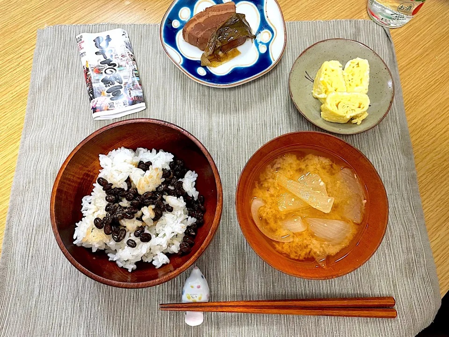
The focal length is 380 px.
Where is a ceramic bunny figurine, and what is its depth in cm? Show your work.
Position in the image: (195, 295)
Endpoints: (193, 326), (197, 267)
Size in the image = √((197 - 193)² + (326 - 267)²) = 59 px
Physical size ≈ 5.5 cm
Depth = focal length × physical size / size in the image = 380 × 5.5 / 59 = 35.4 cm
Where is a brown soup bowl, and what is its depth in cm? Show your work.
Position in the image: (86, 176)
Endpoints: (67, 258), (196, 138)
Size in the image = √((196 - 67)² + (258 - 138)²) = 176 px
Physical size ≈ 14.9 cm
Depth = focal length × physical size / size in the image = 380 × 14.9 / 176 = 32.2 cm
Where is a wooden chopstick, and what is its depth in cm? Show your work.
Position in the image: (297, 306)
Endpoints: (159, 306), (394, 310)
Size in the image = √((394 - 159)² + (310 - 306)²) = 235 px
Physical size ≈ 21.3 cm
Depth = focal length × physical size / size in the image = 380 × 21.3 / 235 = 34.4 cm
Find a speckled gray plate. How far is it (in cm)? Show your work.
Position in the image: (342, 55)
Endpoints: (291, 69), (392, 97)
Size in the image = √((392 - 291)² + (97 - 69)²) = 105 px
Physical size ≈ 10.5 cm
Depth = focal length × physical size / size in the image = 380 × 10.5 / 105 = 38.0 cm
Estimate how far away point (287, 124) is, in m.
0.396
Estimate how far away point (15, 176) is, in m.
0.393
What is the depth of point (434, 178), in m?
0.391
